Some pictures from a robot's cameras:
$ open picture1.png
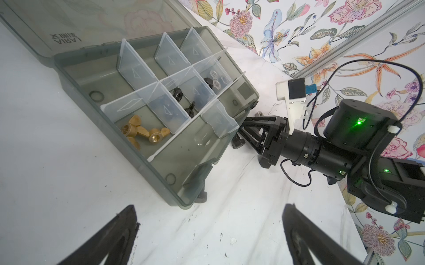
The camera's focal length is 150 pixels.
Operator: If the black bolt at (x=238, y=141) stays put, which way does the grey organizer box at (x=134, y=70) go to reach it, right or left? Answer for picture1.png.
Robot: right
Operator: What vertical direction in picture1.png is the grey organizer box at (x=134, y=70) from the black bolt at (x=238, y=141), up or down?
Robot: up
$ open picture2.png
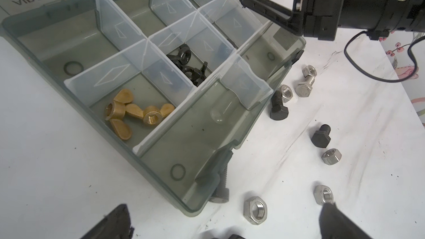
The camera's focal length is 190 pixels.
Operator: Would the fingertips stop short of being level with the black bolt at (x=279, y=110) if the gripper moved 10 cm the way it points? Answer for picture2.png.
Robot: yes
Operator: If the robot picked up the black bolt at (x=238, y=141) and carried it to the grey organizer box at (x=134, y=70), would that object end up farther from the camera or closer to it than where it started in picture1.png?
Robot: closer
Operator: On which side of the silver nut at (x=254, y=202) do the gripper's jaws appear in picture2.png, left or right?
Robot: left
